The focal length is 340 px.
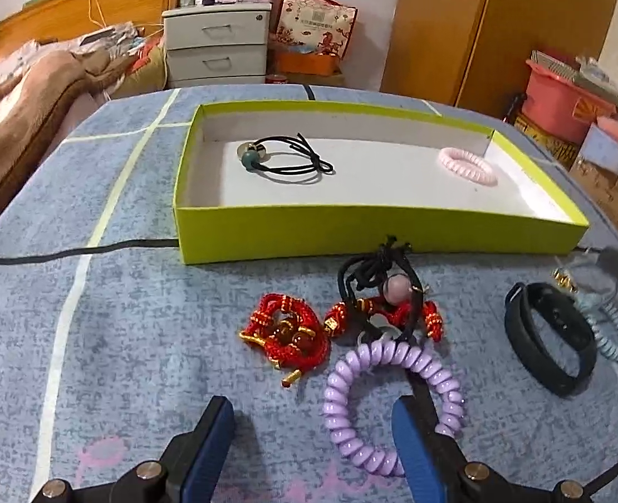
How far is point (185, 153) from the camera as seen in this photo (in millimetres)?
185

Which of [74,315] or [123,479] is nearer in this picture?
[123,479]

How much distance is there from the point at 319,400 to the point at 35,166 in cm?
61.6

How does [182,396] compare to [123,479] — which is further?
[182,396]

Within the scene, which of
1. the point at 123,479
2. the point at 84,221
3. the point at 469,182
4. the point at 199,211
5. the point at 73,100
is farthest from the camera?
the point at 73,100

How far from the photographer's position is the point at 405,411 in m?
0.097

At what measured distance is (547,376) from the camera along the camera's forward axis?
0.422 ft

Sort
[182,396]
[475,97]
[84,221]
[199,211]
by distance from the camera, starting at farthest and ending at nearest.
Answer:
[475,97] → [84,221] → [199,211] → [182,396]

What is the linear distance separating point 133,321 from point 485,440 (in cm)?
15.9

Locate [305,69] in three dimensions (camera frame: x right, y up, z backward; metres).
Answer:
(-0.017, 0.850, -1.437)

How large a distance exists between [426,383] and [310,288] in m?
0.068

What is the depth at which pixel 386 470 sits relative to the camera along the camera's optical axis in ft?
0.322

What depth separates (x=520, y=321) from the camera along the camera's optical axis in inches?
5.70

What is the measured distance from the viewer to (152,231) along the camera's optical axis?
0.178m

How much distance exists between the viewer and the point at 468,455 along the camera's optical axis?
103 mm

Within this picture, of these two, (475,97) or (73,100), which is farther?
(475,97)

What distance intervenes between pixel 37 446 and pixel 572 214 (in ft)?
1.166

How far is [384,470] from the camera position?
0.098m

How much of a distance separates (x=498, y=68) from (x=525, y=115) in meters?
0.182

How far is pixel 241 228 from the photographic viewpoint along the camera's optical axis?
0.152m

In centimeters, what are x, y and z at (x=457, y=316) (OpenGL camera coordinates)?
(7.3, -3.0, -15.6)

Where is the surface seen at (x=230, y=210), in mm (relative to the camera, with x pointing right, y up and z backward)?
(-33, 18, -143)

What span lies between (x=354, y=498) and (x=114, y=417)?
0.094 meters
